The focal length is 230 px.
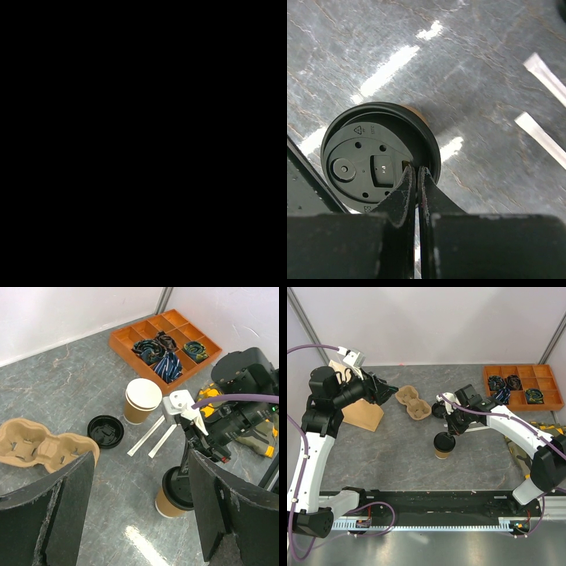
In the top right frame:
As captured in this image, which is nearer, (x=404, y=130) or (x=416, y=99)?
(x=404, y=130)

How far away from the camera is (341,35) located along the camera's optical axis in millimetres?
262

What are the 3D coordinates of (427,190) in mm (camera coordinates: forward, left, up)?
(100, 0, -23)

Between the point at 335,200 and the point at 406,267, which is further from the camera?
the point at 335,200

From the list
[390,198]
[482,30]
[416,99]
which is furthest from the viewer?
[416,99]

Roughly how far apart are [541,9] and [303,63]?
27.4 centimetres

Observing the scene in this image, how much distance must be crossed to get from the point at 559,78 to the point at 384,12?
193mm

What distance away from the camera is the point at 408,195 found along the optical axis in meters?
0.09

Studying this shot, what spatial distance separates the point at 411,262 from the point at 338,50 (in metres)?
0.27

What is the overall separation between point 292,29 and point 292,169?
0.634 feet

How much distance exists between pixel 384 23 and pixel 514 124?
178mm

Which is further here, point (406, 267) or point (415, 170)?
point (415, 170)

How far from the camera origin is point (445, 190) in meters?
0.28

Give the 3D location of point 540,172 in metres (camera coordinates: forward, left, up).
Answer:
(0.252, -0.126, -0.036)

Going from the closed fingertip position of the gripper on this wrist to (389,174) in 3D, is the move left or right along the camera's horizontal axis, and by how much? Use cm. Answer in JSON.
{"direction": "left", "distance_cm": 2.0}

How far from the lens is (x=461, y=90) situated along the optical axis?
24.8cm

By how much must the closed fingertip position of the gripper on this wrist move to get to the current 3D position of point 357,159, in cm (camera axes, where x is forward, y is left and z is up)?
(0.5, 4.1, 0.8)

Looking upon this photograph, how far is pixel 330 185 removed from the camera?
0.17m

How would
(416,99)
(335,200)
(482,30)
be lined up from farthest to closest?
(335,200)
(416,99)
(482,30)

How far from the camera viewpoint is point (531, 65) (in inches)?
8.88

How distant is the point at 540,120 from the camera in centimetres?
23.8

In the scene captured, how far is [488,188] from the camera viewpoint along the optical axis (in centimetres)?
27.1

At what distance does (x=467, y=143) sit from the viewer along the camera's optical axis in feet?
0.86

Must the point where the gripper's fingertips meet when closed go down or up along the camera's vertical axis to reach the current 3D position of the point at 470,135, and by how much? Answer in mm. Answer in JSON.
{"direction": "up", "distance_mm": 26}

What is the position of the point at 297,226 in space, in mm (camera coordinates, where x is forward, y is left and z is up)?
(32, 19, -13)

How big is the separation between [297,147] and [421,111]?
0.19 meters

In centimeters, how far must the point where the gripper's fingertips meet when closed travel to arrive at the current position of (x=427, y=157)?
1.4
